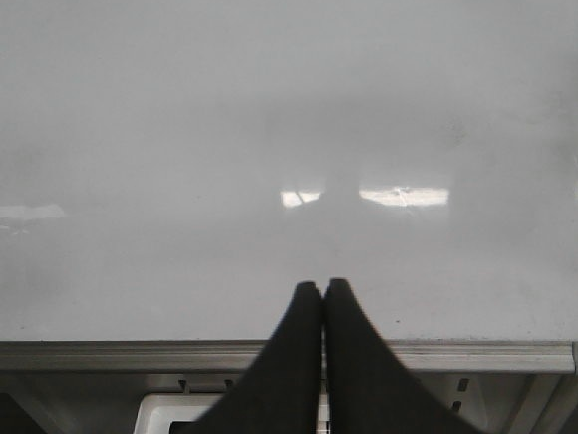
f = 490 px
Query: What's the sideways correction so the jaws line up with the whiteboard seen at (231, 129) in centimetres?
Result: Best guess: 5.4 cm left.
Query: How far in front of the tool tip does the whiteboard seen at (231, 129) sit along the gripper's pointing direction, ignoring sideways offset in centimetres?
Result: About 19.8 cm, forward only.
